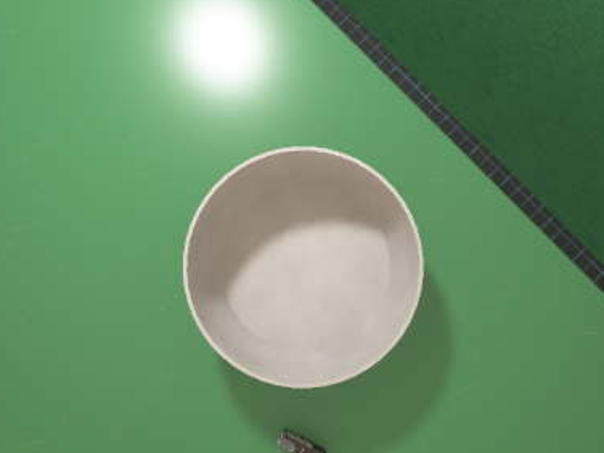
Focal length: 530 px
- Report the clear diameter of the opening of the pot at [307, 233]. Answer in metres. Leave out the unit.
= 0.241
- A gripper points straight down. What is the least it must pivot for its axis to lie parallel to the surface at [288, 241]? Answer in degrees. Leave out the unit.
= 90
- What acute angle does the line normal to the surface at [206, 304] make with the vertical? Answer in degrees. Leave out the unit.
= 82
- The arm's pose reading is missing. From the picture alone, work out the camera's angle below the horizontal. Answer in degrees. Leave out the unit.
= 85
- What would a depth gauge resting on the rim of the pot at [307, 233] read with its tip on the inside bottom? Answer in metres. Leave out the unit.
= 0.097
